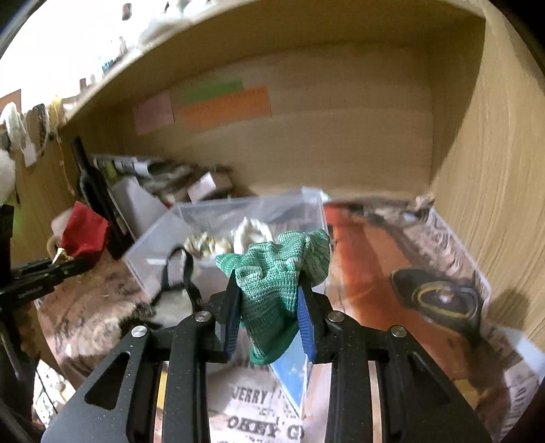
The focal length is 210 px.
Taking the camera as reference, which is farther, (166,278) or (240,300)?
(166,278)

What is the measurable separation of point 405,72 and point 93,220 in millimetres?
520

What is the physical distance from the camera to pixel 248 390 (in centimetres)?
14.6

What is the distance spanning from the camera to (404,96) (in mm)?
259

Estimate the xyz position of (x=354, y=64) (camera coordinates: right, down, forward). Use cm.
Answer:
(15.1, -27.9, 26.1)

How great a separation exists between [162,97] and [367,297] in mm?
565

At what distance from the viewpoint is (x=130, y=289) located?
287 mm

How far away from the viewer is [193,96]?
0.376 meters

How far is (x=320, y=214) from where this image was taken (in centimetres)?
27.4

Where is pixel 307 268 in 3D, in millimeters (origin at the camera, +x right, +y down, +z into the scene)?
(23, 24, 116)

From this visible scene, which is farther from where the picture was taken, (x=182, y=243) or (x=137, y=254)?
(x=182, y=243)

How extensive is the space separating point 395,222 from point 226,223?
0.326 metres

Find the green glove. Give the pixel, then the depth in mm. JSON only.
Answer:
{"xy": [276, 283], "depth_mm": 104}

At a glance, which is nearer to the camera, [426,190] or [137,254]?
[137,254]

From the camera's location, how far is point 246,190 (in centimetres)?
46.7

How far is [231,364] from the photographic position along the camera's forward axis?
173 millimetres

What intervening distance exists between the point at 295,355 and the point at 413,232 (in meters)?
0.282

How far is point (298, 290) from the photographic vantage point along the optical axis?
0.336 feet
